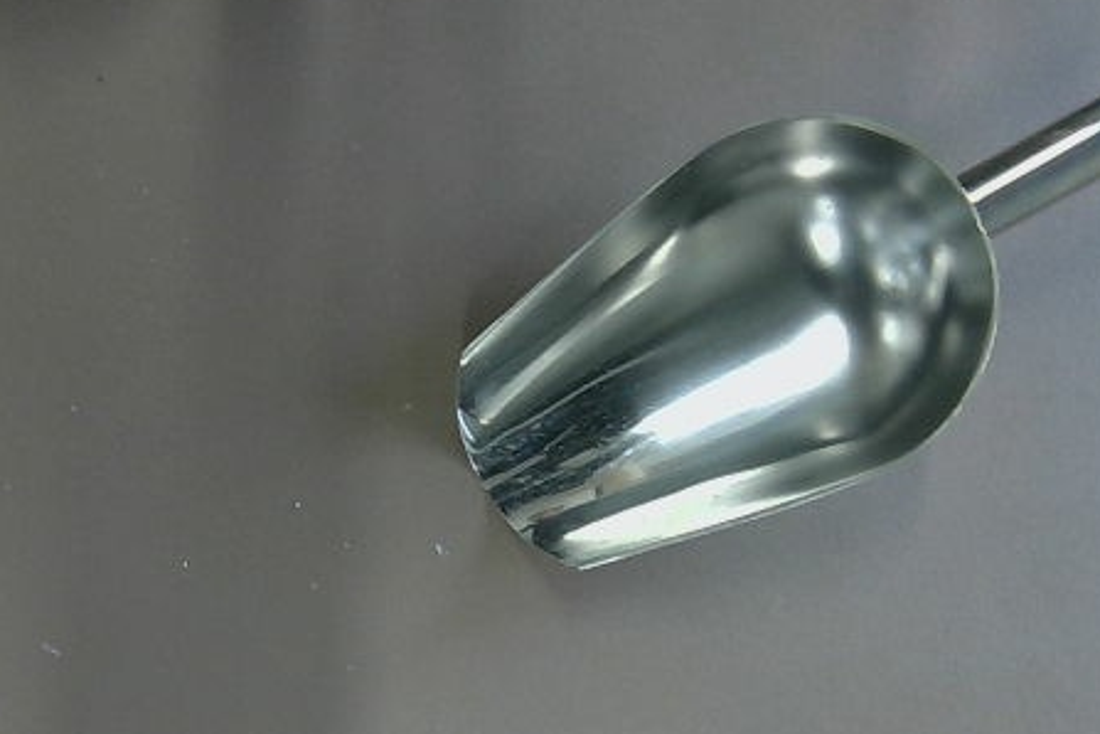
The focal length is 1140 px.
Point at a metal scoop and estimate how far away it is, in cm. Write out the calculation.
Pixel: (776, 323)
Edges: (800, 119), (978, 369)
Apparent size = √((978 - 800)² + (369 - 119)²) = 307 px
Actual size ≈ 7.9 cm
Distance from the camera = focal length · actual size / apparent size = 1140 · 7.9 / 307 = 29.3 cm
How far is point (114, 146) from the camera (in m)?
0.33
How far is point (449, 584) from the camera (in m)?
0.34
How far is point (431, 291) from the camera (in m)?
0.33
